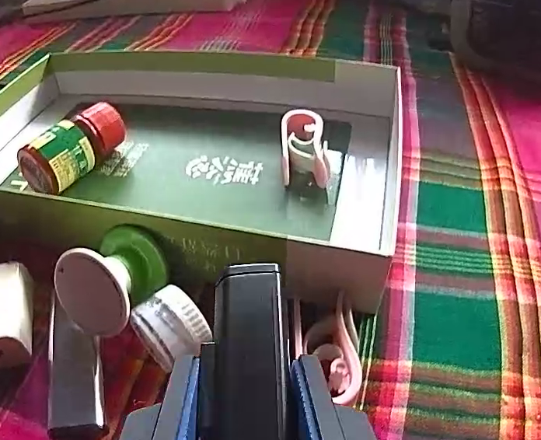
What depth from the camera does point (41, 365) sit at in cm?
16.7

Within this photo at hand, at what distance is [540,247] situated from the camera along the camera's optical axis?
21.1cm

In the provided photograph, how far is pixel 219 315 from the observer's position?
0.121 meters

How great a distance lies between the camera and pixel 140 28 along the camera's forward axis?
433 mm

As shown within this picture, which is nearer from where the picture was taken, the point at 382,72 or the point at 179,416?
the point at 179,416

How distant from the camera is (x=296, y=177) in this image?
24.4 cm

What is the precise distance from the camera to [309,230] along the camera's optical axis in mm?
218

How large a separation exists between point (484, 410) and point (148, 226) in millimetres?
145

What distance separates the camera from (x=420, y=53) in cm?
38.0

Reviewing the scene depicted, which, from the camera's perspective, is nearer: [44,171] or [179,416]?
[179,416]

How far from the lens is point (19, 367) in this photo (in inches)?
6.53

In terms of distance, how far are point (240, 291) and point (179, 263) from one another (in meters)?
0.073

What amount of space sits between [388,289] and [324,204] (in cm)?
5.6

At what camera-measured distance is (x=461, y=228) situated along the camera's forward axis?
0.222 meters

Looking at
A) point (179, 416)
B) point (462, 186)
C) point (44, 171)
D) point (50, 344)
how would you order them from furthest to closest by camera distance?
1. point (462, 186)
2. point (44, 171)
3. point (50, 344)
4. point (179, 416)

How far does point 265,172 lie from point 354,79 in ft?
0.270

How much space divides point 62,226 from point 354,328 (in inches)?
5.05

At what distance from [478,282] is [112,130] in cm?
20.0

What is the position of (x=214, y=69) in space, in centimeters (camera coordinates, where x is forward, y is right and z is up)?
(28.9, -3.4, 9.5)

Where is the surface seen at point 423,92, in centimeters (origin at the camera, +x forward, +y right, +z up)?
(32.2, 10.9, 9.1)

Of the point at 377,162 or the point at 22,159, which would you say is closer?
the point at 22,159

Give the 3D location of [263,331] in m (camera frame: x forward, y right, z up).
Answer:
(0.114, -0.002, -0.027)

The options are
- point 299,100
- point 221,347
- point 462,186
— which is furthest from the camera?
point 299,100
